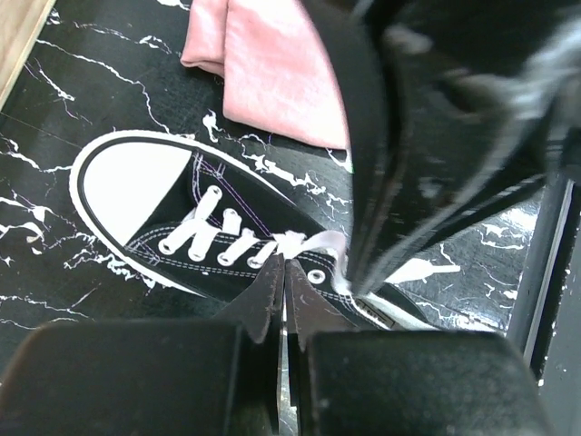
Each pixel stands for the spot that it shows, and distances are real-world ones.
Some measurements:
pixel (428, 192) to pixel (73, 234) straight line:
0.225 m
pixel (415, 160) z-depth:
0.079 m
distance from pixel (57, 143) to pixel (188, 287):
0.129 m
